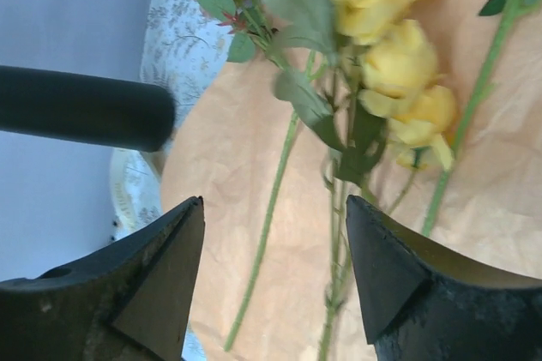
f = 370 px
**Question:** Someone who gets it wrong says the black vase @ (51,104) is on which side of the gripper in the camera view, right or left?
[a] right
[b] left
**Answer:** [a]

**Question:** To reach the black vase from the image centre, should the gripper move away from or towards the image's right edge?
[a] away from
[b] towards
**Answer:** [a]

